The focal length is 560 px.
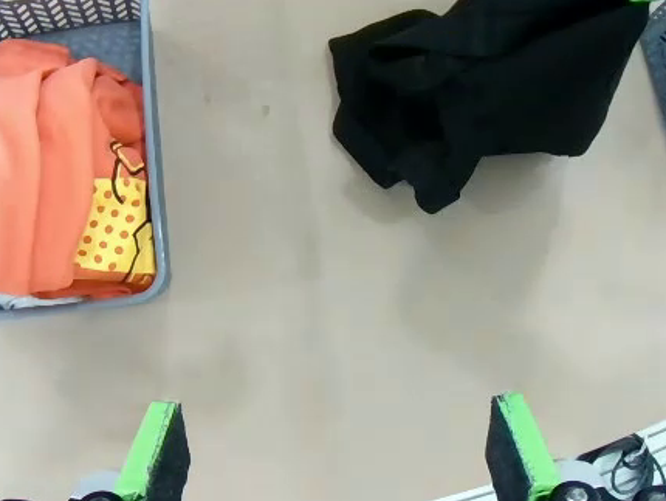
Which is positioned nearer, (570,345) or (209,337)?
(209,337)

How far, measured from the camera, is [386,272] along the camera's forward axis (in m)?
0.538

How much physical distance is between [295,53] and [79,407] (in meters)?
0.409

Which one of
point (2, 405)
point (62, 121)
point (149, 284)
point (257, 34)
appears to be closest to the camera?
point (62, 121)

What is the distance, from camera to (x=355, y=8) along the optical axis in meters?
0.566

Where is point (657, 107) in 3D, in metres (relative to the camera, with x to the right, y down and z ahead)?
(0.421, -0.181, 0.623)

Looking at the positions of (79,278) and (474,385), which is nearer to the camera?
(79,278)

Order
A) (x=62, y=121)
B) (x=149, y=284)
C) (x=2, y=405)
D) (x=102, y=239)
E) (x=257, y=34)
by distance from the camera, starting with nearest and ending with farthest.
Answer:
1. (x=62, y=121)
2. (x=102, y=239)
3. (x=149, y=284)
4. (x=2, y=405)
5. (x=257, y=34)

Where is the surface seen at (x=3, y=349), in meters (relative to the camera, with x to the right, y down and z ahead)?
(-0.315, 0.098, 0.467)

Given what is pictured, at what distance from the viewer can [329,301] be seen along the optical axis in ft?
1.723

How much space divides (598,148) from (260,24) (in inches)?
16.00

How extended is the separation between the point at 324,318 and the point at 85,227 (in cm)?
23.9

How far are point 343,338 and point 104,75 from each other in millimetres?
320

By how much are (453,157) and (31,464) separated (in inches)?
19.14

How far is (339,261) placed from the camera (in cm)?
53.1

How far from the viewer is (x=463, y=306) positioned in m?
0.547

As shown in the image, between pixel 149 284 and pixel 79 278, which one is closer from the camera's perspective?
pixel 79 278

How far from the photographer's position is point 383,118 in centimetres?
50.9

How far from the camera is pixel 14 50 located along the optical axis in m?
0.444

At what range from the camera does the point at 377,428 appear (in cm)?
51.9

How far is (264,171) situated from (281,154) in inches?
0.94

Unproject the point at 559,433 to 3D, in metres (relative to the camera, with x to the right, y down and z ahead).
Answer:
(0.246, 0.199, 0.551)

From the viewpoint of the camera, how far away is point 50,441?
465 millimetres
